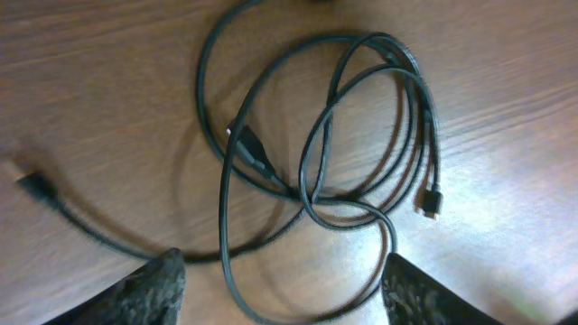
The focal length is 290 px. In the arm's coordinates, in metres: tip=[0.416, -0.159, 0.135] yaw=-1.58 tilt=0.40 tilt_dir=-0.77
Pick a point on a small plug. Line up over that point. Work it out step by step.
Small plug: at (251, 153)
Spot straight below the gripper: (238, 175)
Offset right in the image ≈ 0.011 m
Offset up in the image ≈ 0.017 m
Image right, in the arm's axes = (cos(yaw), sin(yaw)) = (cos(-1.58), sin(-1.58)) = (-0.009, -1.000)
Image up, in the arm's axes = (-sin(yaw), cos(yaw)) = (1.000, -0.009)
Move = offset right × image right + offset up × image up = 0.011 × (-0.009, -1.000) + 0.017 × (1.000, -0.009) = (0.017, -0.011) m
Target = tip + move = (0.416, -0.159) + (0.017, -0.011) = (0.433, -0.170) m
Distance to move = √(0.017² + (-0.011)²) = 0.02025 m
Lined up before the move (within 0.02 m)? 0.02025 ≥ 0.02, so no
